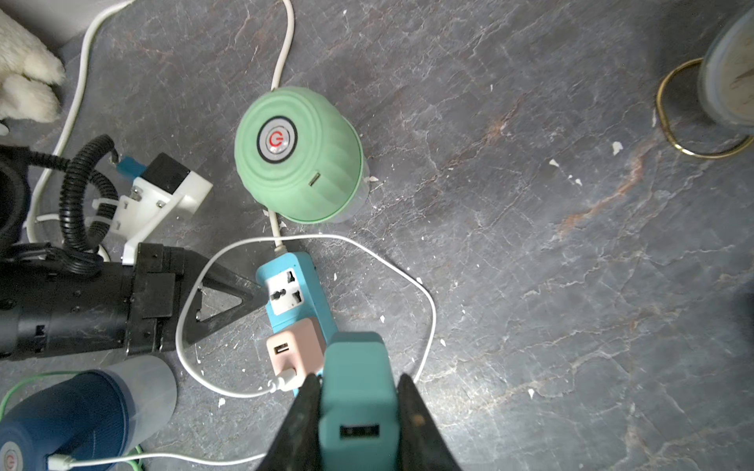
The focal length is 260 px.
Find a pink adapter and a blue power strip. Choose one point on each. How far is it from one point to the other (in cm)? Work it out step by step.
Pink adapter: at (291, 347), depth ≈ 20.6 cm
Blue power strip: at (316, 301), depth ≈ 24.8 cm
Difference in the image plane ≈ 2.6 cm
Depth difference = 24.8 - 20.6 = 4.2 cm
Distance = √(difference in the image plane² + depth difference²) = √(2.6² + 4.2²) = 4.9 cm
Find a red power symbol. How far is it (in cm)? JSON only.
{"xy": [276, 140], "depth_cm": 16.8}
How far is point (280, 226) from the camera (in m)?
0.29
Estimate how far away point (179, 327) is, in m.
0.18
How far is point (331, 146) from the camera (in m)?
0.16
